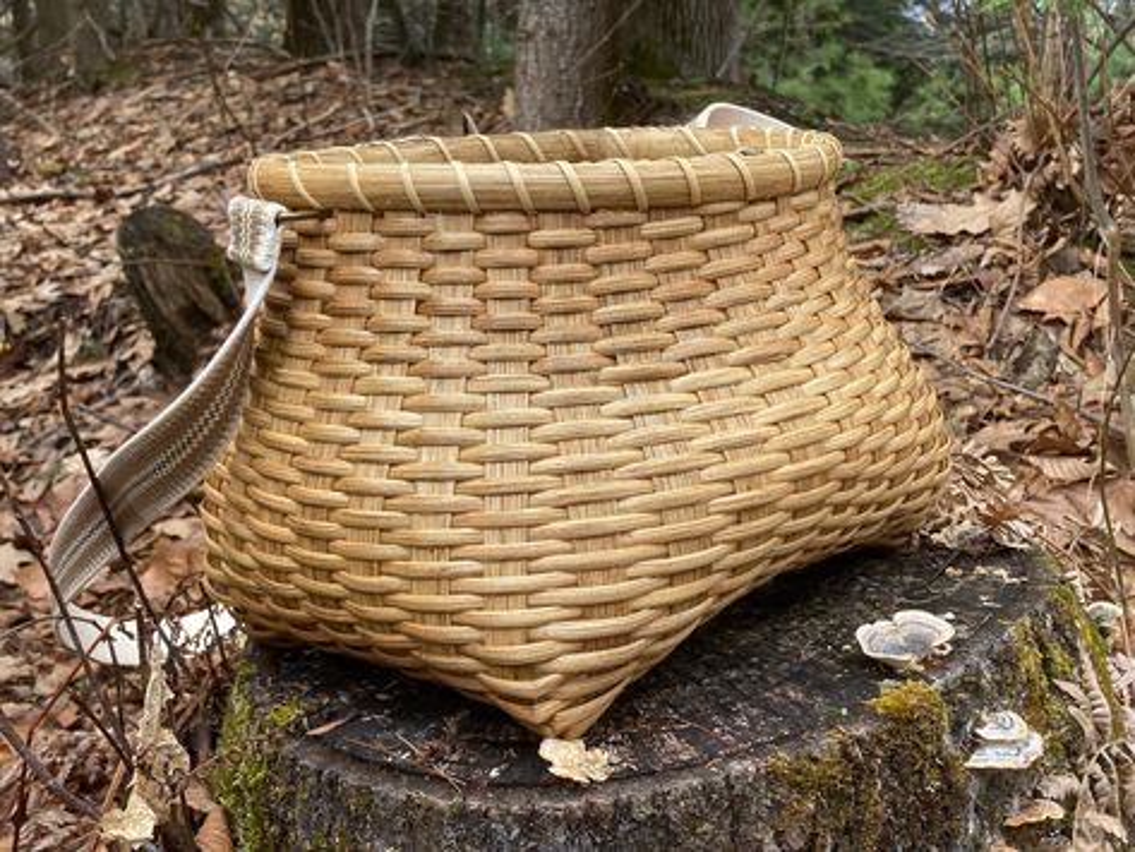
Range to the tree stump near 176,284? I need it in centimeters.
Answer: Roughly 187.9 cm.
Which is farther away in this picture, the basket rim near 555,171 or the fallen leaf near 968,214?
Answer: The fallen leaf is farther.
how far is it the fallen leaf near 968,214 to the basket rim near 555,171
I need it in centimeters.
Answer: 93.8 cm
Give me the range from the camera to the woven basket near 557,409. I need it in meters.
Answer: I'd estimate 0.830 m.
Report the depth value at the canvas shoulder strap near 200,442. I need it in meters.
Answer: Close to 0.879 m.
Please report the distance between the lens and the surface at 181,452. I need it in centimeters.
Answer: The camera is 88.0 cm from the surface at 181,452.
